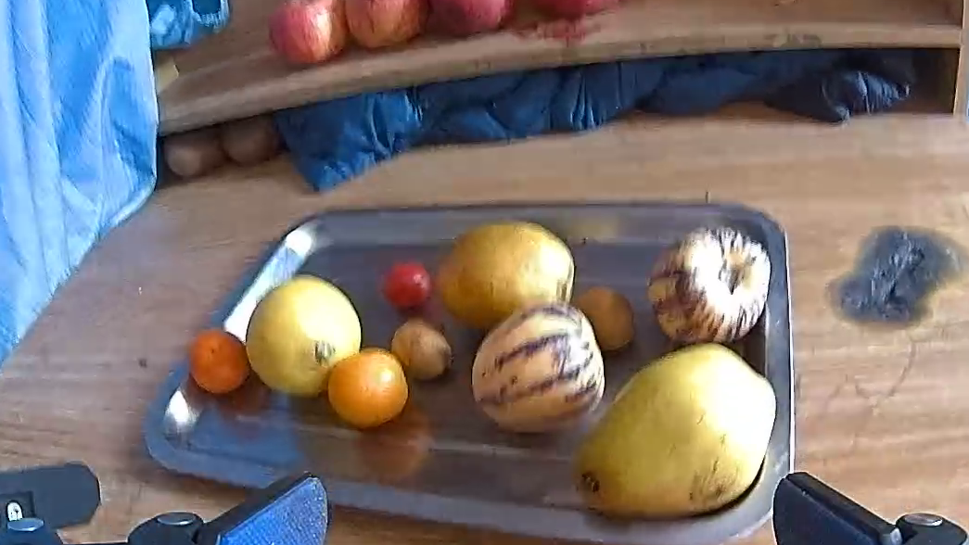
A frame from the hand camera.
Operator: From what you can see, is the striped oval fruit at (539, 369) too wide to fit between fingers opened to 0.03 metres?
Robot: yep
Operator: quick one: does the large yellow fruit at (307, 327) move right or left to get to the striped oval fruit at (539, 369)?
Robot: right
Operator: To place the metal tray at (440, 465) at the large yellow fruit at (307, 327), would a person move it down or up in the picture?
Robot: up
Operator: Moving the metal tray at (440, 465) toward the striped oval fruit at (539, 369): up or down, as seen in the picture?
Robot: up
